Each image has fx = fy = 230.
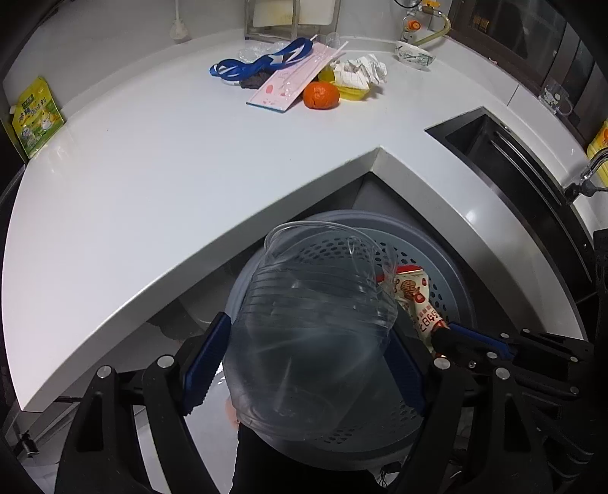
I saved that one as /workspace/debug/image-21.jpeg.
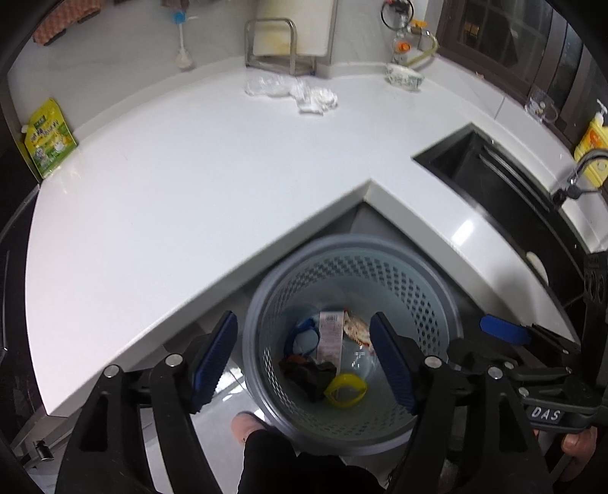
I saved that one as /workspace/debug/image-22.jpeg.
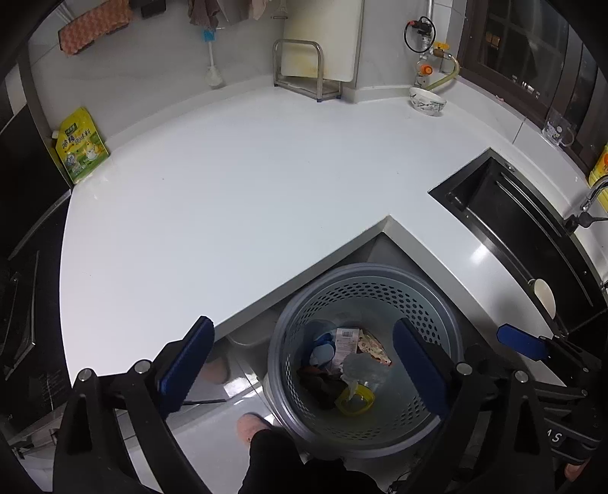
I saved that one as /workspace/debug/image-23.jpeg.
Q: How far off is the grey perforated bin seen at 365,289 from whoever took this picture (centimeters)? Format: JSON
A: {"estimate_cm": 35.8}
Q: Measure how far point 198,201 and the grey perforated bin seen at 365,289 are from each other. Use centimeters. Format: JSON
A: {"estimate_cm": 28.4}
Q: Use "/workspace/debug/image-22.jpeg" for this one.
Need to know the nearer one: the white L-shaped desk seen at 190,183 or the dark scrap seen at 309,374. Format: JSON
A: {"estimate": "white L-shaped desk"}
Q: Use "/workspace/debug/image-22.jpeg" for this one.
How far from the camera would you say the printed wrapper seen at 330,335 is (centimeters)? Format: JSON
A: {"estimate_cm": 45.6}
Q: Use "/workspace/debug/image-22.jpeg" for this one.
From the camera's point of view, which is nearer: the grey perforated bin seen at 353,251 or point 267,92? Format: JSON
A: {"estimate": "grey perforated bin seen at 353,251"}
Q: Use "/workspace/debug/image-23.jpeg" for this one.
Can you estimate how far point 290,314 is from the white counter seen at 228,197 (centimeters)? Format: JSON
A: {"estimate_cm": 17.6}
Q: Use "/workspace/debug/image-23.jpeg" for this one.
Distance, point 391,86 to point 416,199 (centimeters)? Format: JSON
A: {"estimate_cm": 50.6}
